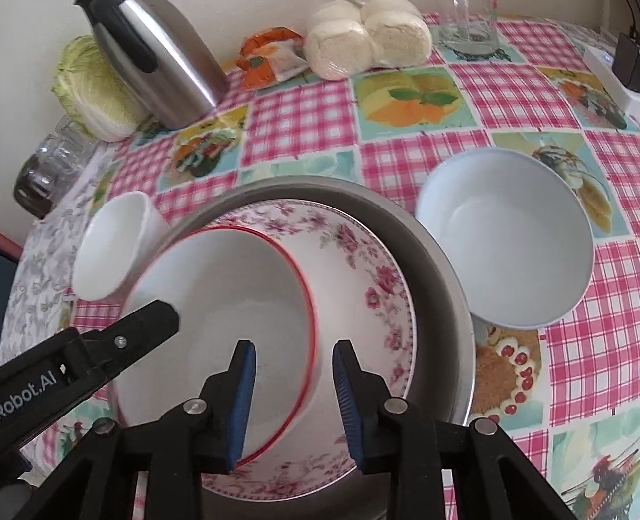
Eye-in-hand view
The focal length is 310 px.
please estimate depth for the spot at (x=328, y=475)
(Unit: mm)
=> 115 mm
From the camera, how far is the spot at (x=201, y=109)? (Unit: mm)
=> 370 mm
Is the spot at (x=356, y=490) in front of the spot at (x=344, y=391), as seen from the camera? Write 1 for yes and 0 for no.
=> 0
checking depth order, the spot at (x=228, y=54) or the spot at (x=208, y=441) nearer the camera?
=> The spot at (x=208, y=441)
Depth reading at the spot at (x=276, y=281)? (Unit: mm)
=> 164 mm
